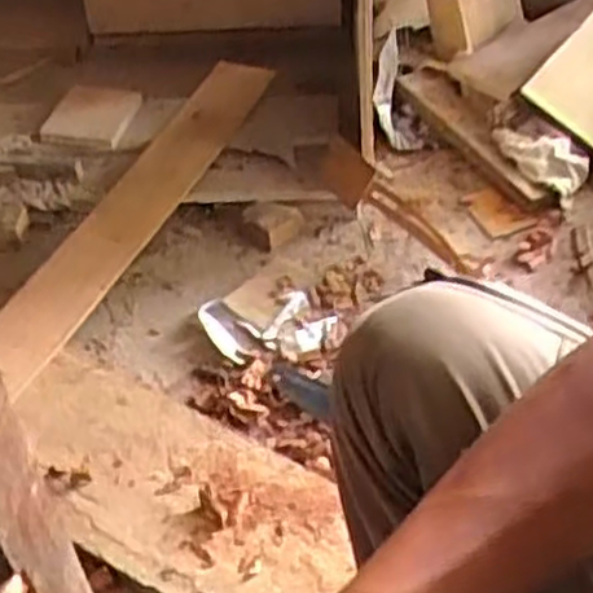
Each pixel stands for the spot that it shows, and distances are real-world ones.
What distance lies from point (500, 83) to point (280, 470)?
700 millimetres

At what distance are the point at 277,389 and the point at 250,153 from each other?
1.453 ft

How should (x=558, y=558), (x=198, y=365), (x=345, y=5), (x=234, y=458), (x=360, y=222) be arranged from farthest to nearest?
(x=345, y=5)
(x=360, y=222)
(x=198, y=365)
(x=234, y=458)
(x=558, y=558)

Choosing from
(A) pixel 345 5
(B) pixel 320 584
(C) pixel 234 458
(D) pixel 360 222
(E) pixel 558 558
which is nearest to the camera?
(E) pixel 558 558

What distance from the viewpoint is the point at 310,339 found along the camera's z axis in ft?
3.658

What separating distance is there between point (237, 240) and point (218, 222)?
0.038 metres

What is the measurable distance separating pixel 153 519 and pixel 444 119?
2.487ft

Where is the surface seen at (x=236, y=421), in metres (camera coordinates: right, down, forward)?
(-0.066, 0.136, 1.025)

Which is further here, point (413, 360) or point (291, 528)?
point (291, 528)

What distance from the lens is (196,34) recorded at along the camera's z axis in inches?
61.50

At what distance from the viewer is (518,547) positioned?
396mm

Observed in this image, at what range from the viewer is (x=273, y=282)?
3.951 ft

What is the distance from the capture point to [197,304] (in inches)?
46.87

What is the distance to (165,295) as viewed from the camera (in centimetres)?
120.0

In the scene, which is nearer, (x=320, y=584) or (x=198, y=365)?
(x=320, y=584)

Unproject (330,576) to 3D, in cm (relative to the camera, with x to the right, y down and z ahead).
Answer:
(3.2, 26.1, 87.2)

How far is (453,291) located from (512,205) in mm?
796

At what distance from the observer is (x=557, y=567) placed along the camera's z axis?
0.406m

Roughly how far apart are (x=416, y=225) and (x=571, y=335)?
0.758 meters

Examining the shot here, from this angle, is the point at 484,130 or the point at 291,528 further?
the point at 484,130

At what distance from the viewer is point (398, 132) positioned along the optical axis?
1392mm

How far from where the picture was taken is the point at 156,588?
0.879 metres

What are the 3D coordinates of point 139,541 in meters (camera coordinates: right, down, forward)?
(-0.153, 0.239, 0.907)
